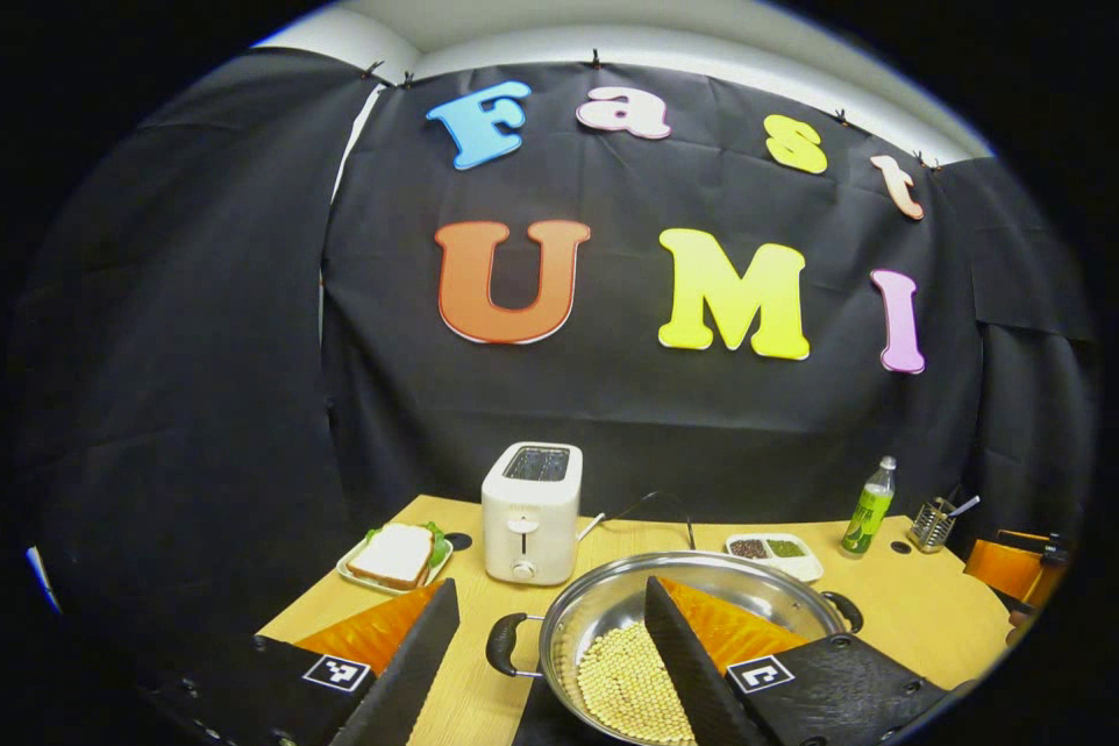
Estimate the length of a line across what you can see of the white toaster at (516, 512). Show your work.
Physical span ≈ 10.7 cm
Edges: (482, 510), (577, 516)
Apparent span = sqrt((577 - 482)^2 + (516 - 510)^2) = 95 px
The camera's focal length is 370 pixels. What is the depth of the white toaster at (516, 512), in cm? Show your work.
Distance from the camera = focal length * physical span / apparent span = 370 * 10.7 / 95 = 41.7 cm
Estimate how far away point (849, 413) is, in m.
0.645
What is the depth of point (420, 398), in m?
0.680
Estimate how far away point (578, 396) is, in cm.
67.5
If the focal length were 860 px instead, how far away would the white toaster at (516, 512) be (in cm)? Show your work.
Distance from the camera = focal length * physical span / apparent span = 860 * 10.7 / 95 = 96.9 cm
